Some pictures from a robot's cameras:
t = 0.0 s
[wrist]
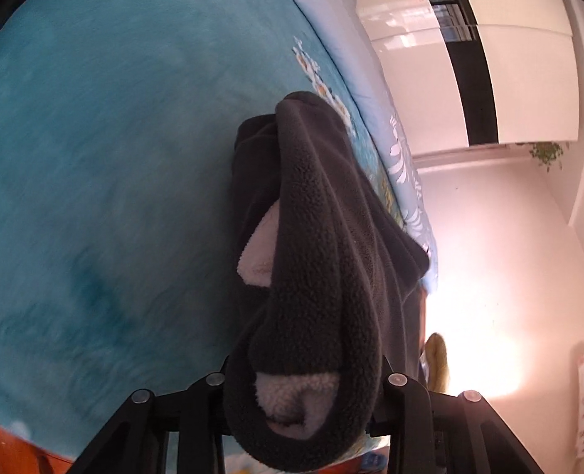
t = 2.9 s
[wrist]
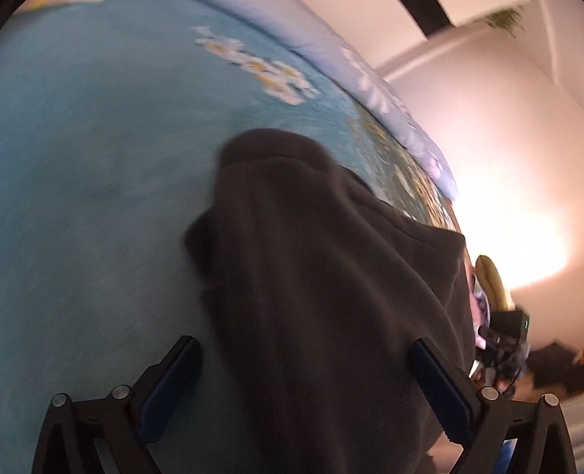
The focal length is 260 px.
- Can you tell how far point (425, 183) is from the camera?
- That's 0.76 meters.
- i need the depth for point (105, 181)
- Roughly 0.10 meters.
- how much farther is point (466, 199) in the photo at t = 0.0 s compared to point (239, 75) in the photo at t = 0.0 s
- It's 2.47 meters farther away.
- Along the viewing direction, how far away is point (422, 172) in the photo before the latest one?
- Maybe 3.34 meters.
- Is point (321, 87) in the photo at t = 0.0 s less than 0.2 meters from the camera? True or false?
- false
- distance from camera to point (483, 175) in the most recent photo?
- Its depth is about 1.82 meters.
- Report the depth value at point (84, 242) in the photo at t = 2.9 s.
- 0.09 meters.
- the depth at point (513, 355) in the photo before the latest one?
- Its depth is about 1.34 meters.
